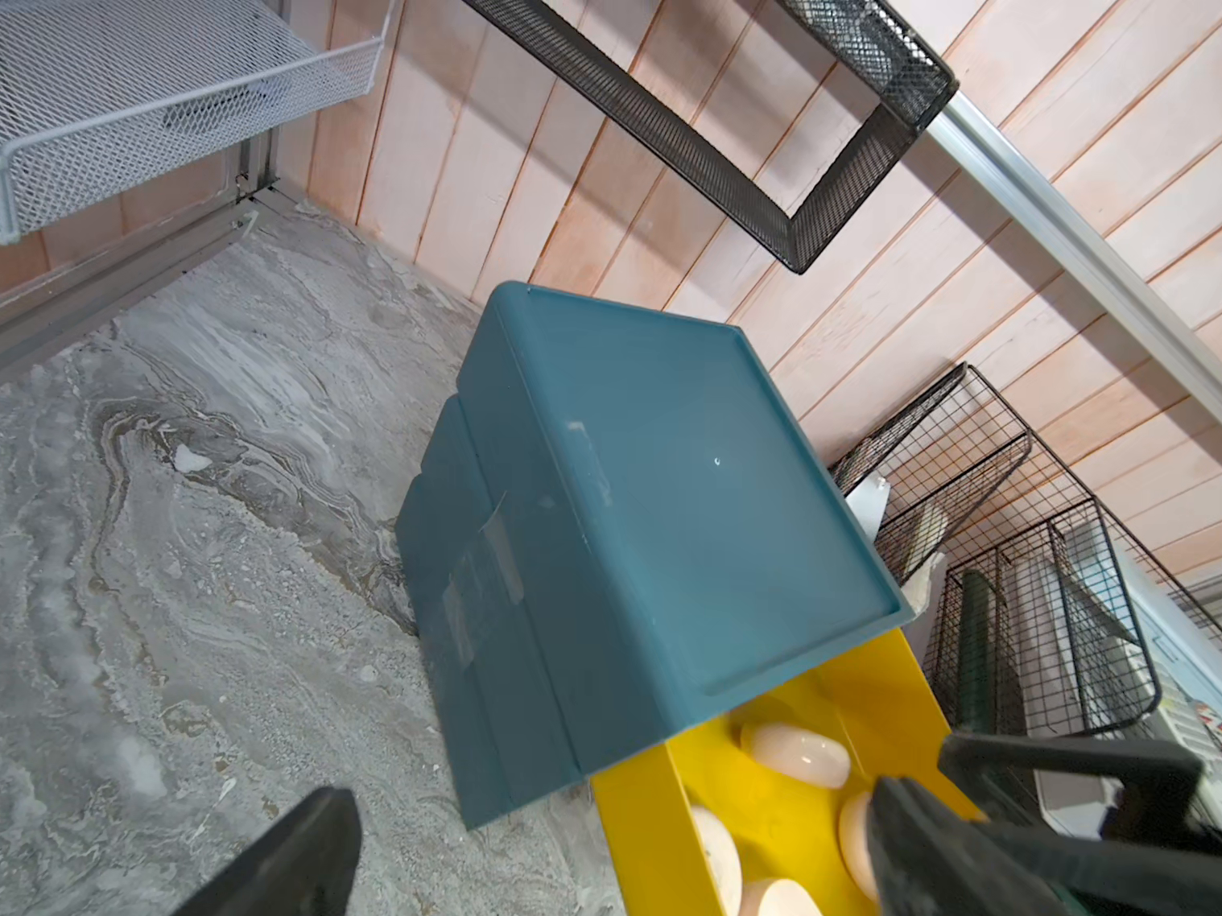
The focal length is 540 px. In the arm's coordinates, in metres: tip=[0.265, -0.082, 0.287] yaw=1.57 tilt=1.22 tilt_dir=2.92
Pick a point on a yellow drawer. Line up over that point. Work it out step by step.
Yellow drawer: at (865, 699)
Where the gripper would land: (342, 914)
Gap right in the picture: about 0.229 m
Gap up in the picture: about 0.090 m
Picture right, in the arm's axes = (cos(yaw), sin(yaw)) = (cos(1.57), sin(1.57)) = (0.001, 1.000)
Picture up, in the arm's axes = (-sin(yaw), cos(yaw)) = (-1.000, 0.001)
Move = gap right * picture right + gap up * picture up = 0.229 * (0.001, 1.000) + 0.090 * (-1.000, 0.001) = (-0.090, 0.229) m
Goal = tip + move = (0.265, -0.082) + (-0.090, 0.229) = (0.175, 0.147) m
Distance to move = sqrt((-0.090)^2 + 0.229^2) = 0.246 m
Lined up before the move (within 0.02 m)? 0.246 >= 0.02, so no
